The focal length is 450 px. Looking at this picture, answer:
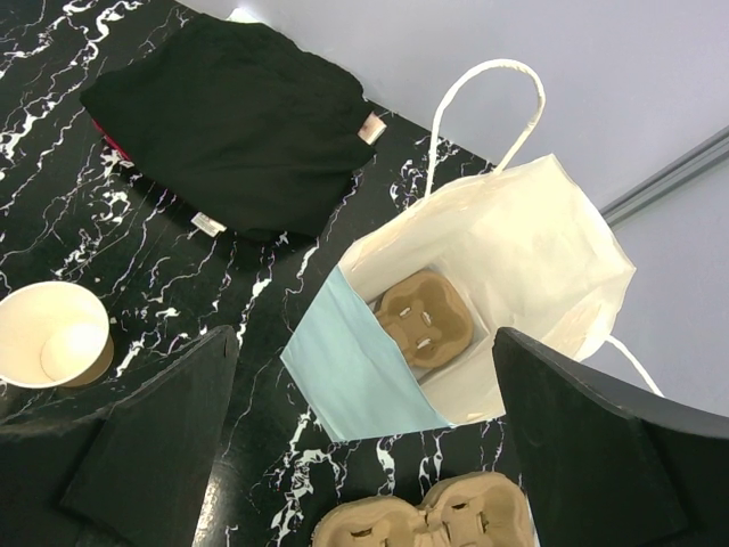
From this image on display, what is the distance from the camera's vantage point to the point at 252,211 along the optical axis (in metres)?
0.49

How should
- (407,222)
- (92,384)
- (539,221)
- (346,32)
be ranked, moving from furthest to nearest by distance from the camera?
(346,32)
(92,384)
(539,221)
(407,222)

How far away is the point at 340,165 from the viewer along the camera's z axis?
1.818 ft

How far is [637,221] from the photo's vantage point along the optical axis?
2.093ft

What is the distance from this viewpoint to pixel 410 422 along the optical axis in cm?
29.1

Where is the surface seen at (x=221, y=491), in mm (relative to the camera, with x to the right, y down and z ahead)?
(-145, 209, 434)

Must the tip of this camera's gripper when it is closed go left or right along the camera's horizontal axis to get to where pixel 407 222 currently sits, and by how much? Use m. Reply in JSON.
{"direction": "right", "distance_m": 0.028}

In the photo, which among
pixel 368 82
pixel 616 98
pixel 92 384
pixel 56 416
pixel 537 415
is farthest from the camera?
pixel 368 82

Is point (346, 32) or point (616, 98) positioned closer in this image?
point (616, 98)

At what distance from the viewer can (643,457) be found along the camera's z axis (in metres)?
0.07

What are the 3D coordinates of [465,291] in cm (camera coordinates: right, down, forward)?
(11.4, 1.5, 53.2)

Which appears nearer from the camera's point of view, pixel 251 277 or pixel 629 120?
pixel 251 277

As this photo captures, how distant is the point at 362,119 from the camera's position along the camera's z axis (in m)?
0.60

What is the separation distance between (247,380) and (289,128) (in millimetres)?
301

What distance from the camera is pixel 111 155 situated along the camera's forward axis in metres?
0.52

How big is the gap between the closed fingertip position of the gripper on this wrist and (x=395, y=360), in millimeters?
116

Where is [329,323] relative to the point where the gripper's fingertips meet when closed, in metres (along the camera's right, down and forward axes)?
(-0.026, 0.012, 0.166)

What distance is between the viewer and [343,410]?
0.38 meters

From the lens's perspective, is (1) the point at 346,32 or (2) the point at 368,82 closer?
(1) the point at 346,32

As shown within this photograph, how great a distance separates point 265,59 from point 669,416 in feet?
1.98

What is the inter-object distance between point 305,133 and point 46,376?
1.223ft

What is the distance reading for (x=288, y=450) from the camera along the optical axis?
466mm

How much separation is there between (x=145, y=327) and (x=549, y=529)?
0.46 m

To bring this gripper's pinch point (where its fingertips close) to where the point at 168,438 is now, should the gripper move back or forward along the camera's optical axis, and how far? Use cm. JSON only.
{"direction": "back", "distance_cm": 5.2}

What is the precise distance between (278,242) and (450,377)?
0.850 ft

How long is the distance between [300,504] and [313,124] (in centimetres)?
43.3

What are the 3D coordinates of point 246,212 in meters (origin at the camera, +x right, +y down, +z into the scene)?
(-0.134, -0.072, 0.488)
